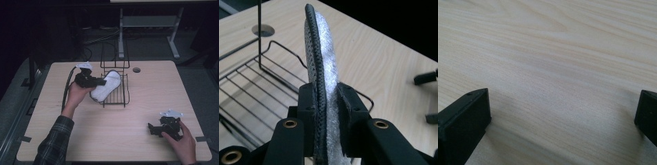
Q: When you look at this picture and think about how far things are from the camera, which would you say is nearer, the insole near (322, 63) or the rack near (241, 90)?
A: the insole
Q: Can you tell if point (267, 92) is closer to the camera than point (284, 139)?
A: no
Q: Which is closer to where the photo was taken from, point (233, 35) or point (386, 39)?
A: point (233, 35)
